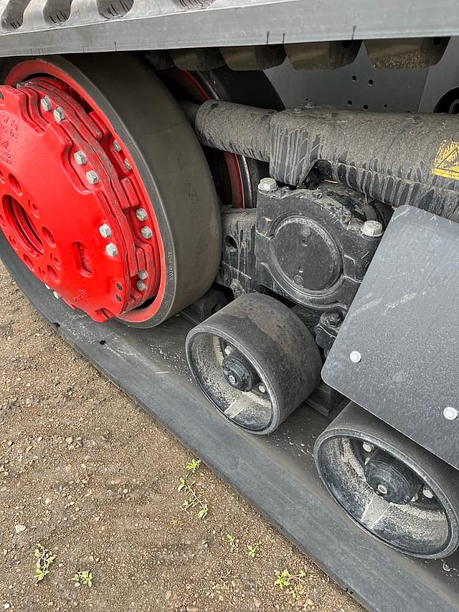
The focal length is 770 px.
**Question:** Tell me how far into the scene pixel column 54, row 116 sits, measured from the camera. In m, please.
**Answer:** Approximately 1.89 metres.

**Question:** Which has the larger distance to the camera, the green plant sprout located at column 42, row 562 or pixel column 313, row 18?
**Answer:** the green plant sprout located at column 42, row 562

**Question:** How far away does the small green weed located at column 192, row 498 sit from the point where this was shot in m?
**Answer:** Maybe 2.04 metres.

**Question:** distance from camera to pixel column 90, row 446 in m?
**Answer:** 2.18 metres from the camera.

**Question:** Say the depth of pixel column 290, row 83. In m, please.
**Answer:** Depth: 1.89 metres.

